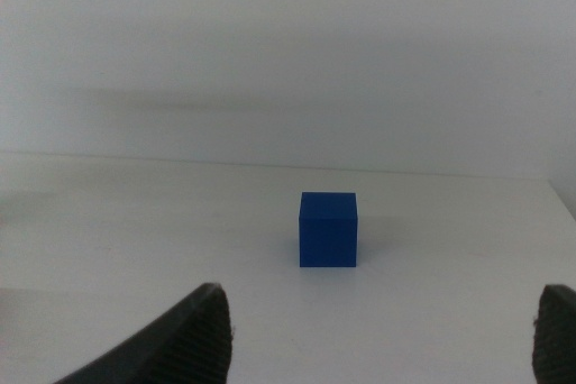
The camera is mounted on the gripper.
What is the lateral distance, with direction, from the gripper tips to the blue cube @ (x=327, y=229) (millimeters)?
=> About 33 millimeters left.
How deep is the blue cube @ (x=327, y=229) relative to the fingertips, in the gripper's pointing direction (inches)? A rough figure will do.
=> About 12 inches along the axis.
